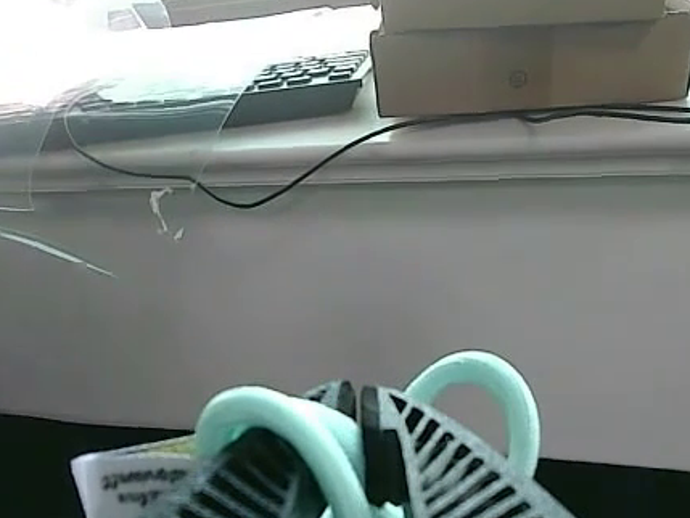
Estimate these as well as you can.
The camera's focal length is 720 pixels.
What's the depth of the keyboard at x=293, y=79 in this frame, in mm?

roughly 435 mm

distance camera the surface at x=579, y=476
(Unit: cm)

roughly 51.6 cm

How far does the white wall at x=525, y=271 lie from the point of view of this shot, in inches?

roughly 15.8 in

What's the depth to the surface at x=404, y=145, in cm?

roughly 37.6 cm

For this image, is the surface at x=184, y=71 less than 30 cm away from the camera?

nope

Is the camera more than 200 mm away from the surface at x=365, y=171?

yep

